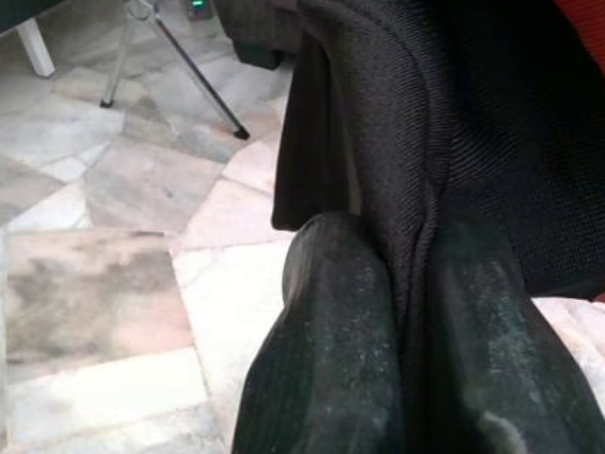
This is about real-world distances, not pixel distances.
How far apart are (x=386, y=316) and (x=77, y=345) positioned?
41.27 inches

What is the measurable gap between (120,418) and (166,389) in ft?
0.25

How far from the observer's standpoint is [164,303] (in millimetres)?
1065

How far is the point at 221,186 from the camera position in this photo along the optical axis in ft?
4.13

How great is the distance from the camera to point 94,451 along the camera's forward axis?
2.937 feet

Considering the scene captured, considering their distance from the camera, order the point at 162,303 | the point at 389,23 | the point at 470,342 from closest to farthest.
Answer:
the point at 470,342 → the point at 389,23 → the point at 162,303

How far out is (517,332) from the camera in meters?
0.06

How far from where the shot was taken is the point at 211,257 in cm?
113.0

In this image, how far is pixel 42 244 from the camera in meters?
1.19

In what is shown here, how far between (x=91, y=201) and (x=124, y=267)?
217mm

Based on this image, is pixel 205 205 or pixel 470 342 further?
pixel 205 205

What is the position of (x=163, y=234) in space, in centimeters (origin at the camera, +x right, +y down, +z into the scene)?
(-27.3, 1.2, 118.1)

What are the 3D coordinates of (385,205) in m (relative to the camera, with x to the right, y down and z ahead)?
(0.011, -0.003, 0.076)

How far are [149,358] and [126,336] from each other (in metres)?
0.06

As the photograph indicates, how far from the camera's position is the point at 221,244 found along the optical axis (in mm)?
1151

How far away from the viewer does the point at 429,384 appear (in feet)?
0.21

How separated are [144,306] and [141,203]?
266 millimetres

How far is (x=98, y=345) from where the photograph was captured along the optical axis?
1017 mm

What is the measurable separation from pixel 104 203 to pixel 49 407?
447 millimetres

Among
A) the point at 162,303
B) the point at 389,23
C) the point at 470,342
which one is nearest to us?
the point at 470,342

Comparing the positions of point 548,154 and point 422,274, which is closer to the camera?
point 422,274

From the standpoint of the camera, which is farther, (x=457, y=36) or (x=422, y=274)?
(x=457, y=36)

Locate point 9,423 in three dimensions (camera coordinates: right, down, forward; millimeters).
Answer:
(-443, 297, 936)
